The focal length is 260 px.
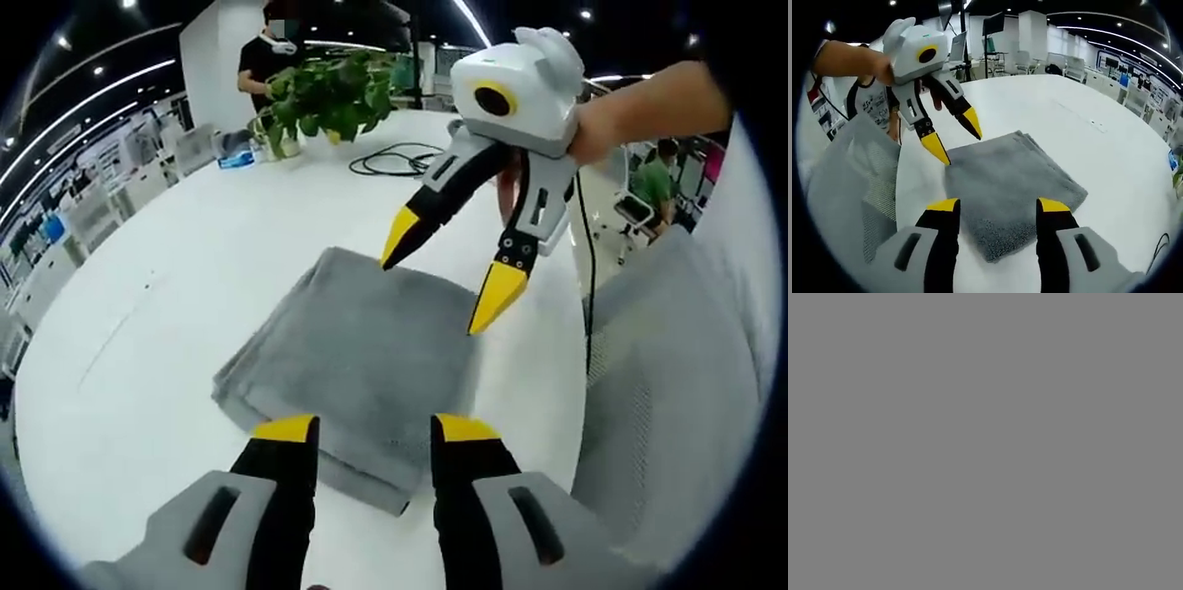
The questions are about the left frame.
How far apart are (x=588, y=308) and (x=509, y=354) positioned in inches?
5.66

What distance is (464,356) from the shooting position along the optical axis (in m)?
0.193

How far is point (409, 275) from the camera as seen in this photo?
9.31 inches

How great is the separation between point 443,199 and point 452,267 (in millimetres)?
137

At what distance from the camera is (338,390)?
0.169 metres

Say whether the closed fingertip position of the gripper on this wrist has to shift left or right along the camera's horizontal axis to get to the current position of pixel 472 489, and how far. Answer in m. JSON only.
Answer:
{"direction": "right", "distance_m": 0.027}

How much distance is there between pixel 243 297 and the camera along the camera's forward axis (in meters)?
0.274

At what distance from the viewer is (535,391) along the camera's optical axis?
194 millimetres

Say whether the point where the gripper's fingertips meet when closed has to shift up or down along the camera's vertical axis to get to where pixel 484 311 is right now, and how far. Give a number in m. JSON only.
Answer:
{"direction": "up", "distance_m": 0.044}

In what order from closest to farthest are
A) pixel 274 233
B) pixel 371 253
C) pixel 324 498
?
pixel 324 498 < pixel 371 253 < pixel 274 233

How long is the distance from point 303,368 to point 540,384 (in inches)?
7.91

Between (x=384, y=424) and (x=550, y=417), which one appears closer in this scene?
(x=384, y=424)

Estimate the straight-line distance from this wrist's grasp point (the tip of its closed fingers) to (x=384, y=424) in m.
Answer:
0.041

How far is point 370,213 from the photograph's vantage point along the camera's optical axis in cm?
38.9

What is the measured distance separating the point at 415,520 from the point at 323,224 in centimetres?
37.4

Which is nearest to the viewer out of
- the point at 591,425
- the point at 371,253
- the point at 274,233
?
the point at 591,425

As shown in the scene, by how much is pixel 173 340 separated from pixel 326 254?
0.709 ft

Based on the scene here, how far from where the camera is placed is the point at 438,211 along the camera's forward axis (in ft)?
0.581

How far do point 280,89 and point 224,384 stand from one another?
662 mm

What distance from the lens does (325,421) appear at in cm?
15.3

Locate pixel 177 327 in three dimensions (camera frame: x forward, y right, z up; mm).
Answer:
(242, -254, -33)

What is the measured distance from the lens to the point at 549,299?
0.265m

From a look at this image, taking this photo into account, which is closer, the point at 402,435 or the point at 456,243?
the point at 402,435

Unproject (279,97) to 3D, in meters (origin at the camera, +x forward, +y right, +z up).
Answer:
(0.453, -0.262, 0.492)

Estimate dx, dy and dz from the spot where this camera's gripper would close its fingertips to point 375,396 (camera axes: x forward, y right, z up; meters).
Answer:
(0.043, -0.005, -0.014)

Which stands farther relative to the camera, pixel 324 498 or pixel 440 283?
pixel 440 283

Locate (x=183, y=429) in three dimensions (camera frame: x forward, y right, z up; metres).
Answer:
(0.164, -0.187, -0.119)
